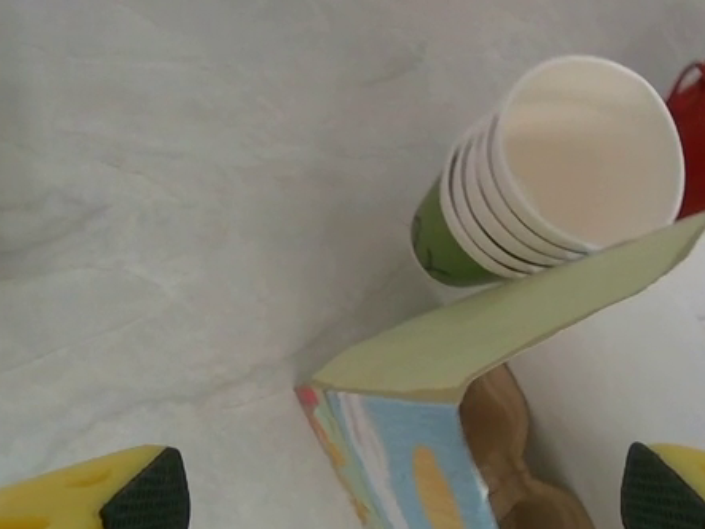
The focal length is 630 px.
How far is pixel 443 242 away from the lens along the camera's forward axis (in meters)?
0.333

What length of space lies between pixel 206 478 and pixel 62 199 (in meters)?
0.178

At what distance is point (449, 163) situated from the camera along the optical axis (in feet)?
1.008

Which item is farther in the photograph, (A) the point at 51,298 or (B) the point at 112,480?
(A) the point at 51,298

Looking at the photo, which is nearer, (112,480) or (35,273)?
(112,480)

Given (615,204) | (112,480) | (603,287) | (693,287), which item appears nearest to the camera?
(112,480)

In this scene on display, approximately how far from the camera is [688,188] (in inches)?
15.90

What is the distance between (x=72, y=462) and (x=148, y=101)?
0.696ft

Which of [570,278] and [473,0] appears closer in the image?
[570,278]

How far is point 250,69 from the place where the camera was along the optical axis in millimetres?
409

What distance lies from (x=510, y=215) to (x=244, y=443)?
0.681ft

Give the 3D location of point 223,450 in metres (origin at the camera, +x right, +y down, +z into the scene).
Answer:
(-0.072, 0.104, 0.362)

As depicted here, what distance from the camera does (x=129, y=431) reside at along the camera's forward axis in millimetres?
354

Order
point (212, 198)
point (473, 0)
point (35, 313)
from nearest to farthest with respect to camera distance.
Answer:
point (35, 313)
point (212, 198)
point (473, 0)

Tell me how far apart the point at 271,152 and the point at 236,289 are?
0.090 meters

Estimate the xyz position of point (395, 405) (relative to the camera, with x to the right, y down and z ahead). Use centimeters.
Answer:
(1.1, 3.7, 16.5)

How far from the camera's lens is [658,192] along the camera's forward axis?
10.29 inches

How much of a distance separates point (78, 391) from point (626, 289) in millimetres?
303

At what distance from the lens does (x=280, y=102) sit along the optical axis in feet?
1.343

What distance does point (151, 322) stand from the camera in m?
0.367

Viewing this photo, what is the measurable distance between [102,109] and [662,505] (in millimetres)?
381

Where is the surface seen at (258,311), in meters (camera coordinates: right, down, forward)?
(-0.056, 0.028, 0.381)

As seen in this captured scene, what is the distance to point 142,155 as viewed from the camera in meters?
0.384
